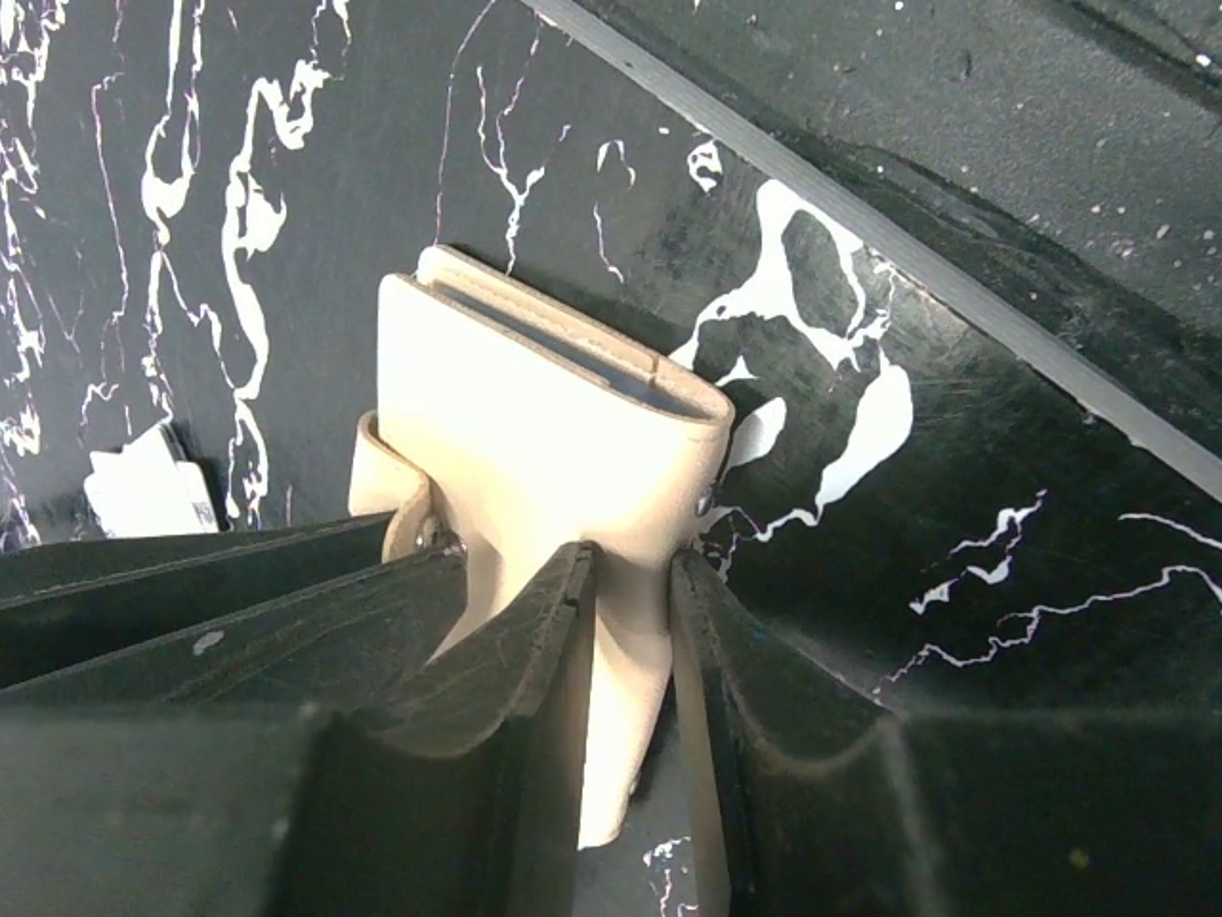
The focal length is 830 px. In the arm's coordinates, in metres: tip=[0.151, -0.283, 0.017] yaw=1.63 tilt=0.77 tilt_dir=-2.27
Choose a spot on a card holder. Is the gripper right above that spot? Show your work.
Card holder: pixel (539, 409)
Going straight down, the gripper lands at: (630, 564)
Gap right in the image ~ -0.015 m
Gap up in the image ~ 0.028 m
Image right, in the arm's axes = (cos(yaw), sin(yaw)) = (cos(1.63), sin(1.63)) = (-0.059, 0.998)
Image up, in the arm's axes = (-sin(yaw), cos(yaw)) = (-0.998, -0.059)
Move = gap right * image right + gap up * image up = -0.015 * (-0.059, 0.998) + 0.028 * (-0.998, -0.059) = (-0.027, -0.017) m
New position = tip + move = (0.151, -0.283) + (-0.027, -0.017) = (0.124, -0.300) m
Length of the move = sqrt((-0.027)**2 + (-0.017)**2) = 0.032 m
Lined up (within 0.02 m)? 0.032 >= 0.02, so no
